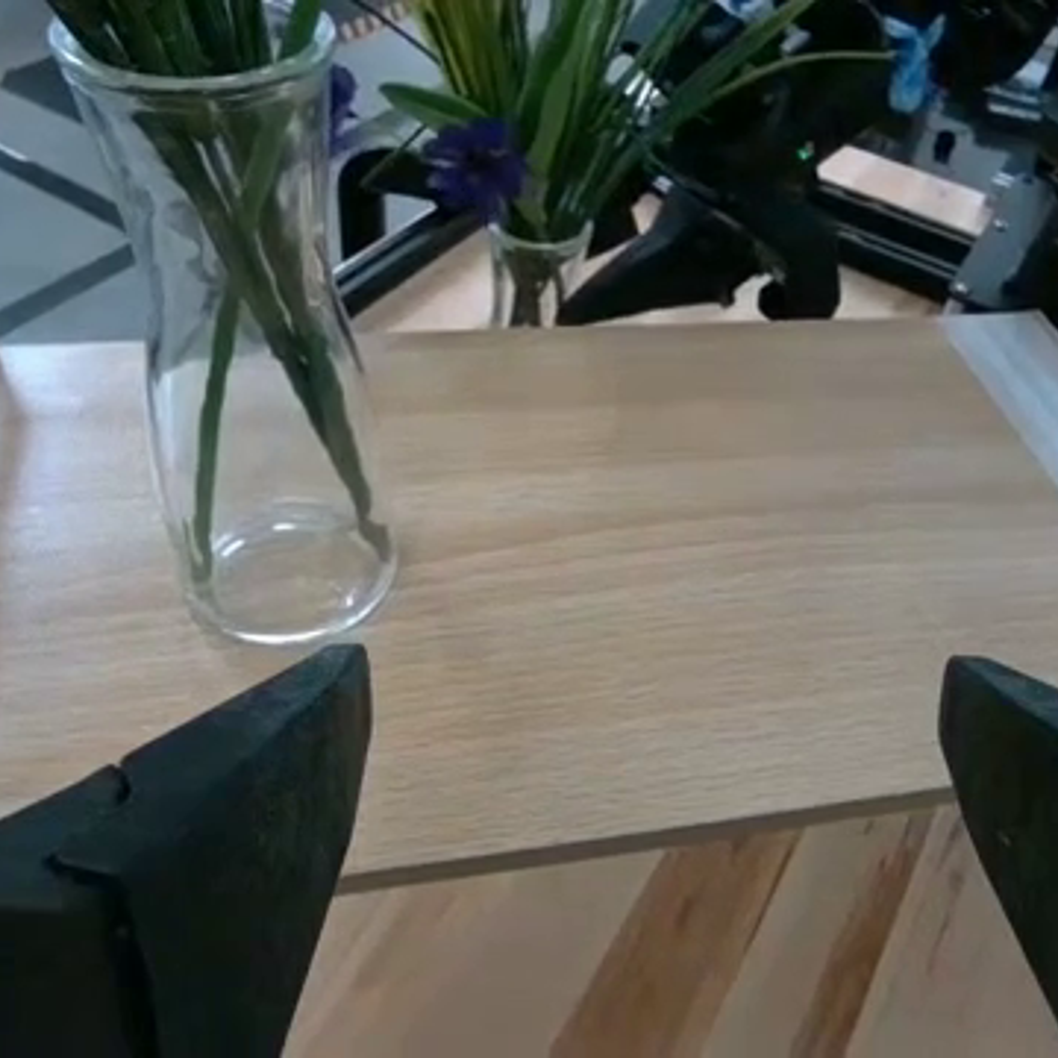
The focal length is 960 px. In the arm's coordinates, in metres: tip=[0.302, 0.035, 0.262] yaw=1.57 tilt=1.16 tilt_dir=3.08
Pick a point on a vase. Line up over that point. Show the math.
Vase: at (216, 142)
Where the gripper would land: (566, 1053)
Error right in the picture: about -0.076 m
Error up in the picture: about 0.098 m
Picture right, in the arm's axes = (cos(yaw), sin(yaw)) = (cos(1.57), sin(1.57)) = (0.001, 1.000)
Picture up, in the arm's axes = (-sin(yaw), cos(yaw)) = (-1.000, 0.001)
Move = error right * picture right + error up * picture up = -0.076 * (0.001, 1.000) + 0.098 * (-1.000, 0.001) = (-0.098, -0.076) m
Target = tip + move = (0.302, 0.035) + (-0.098, -0.076) = (0.204, -0.041) m
Length of the move = sqrt((-0.098)^2 + (-0.076)^2) = 0.124 m
Lined up to begin with (within 0.02 m)? 0.124 >= 0.02, so no
